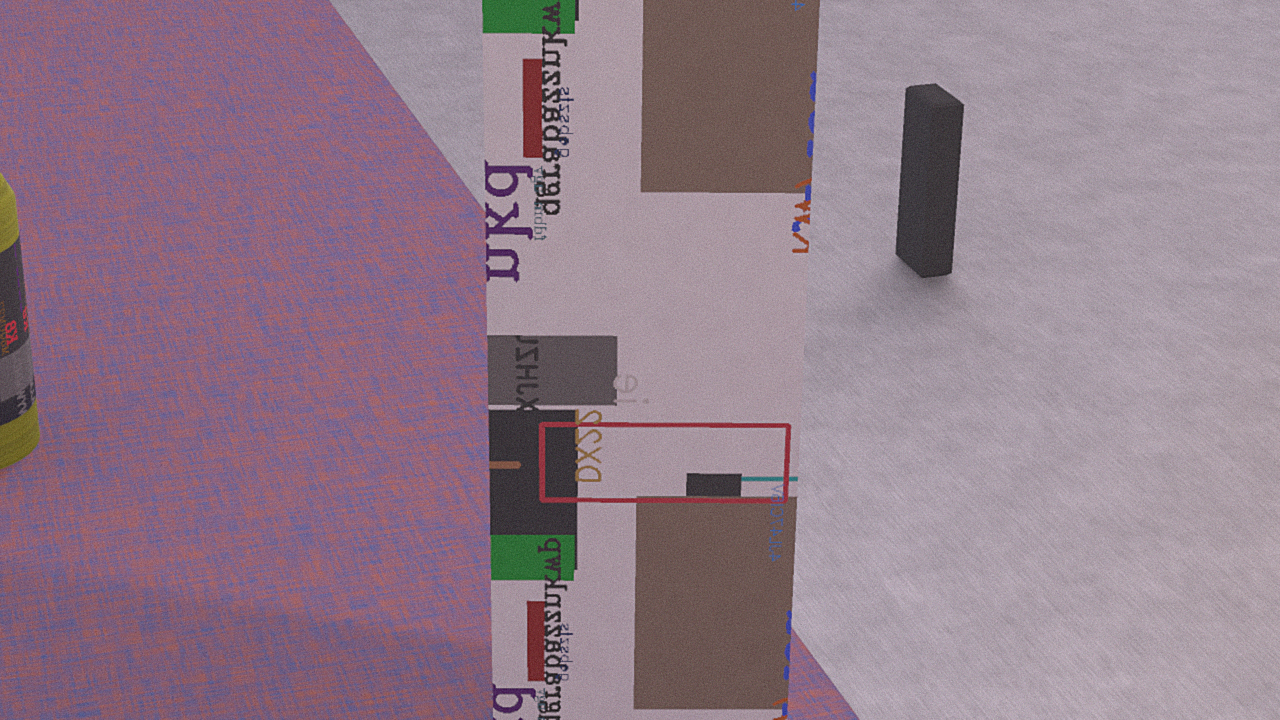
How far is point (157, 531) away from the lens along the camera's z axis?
2.418 feet

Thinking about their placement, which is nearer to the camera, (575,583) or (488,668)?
(575,583)

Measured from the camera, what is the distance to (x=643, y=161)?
0.41 metres

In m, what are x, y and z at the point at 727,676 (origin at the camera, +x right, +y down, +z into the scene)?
(0.016, 0.059, 0.448)

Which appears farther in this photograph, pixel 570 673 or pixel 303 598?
pixel 303 598

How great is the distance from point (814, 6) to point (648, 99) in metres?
0.03

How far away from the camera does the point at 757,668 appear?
447mm

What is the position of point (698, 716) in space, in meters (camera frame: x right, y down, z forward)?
(0.011, 0.067, 0.451)

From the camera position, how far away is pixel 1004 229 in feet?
9.63

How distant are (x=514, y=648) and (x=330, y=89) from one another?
0.71 m

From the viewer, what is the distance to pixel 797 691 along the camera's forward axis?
660 mm

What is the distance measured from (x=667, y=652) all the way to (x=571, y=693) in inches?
0.78

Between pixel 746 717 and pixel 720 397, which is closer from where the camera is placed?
pixel 720 397

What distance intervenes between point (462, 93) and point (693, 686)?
296.8cm

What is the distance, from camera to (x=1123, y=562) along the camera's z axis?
2198 mm

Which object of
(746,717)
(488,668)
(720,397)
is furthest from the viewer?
(488,668)

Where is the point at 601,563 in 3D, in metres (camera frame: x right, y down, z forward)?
(-0.007, 0.037, 0.437)

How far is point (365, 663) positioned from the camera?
671 millimetres

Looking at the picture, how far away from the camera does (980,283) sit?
278.2 cm

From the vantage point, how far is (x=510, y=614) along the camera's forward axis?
0.44m

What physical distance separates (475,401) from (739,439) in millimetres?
402

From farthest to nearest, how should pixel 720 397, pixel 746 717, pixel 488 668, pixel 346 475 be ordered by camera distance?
1. pixel 346 475
2. pixel 488 668
3. pixel 746 717
4. pixel 720 397
